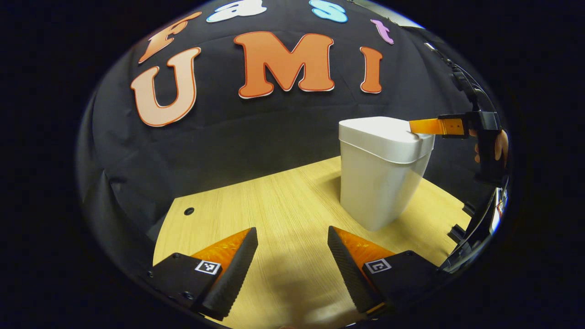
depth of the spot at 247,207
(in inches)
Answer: Roughly 18.4 in.
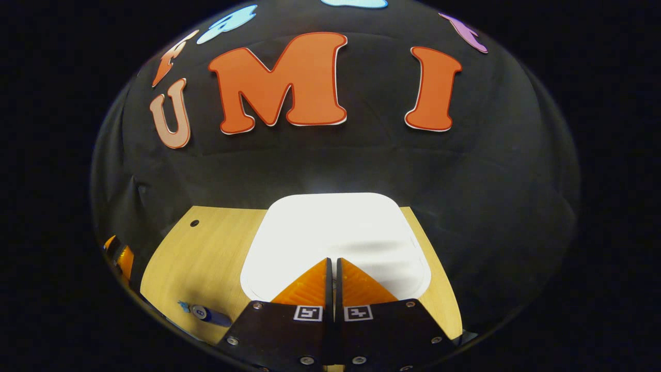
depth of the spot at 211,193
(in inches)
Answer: Roughly 21.6 in.
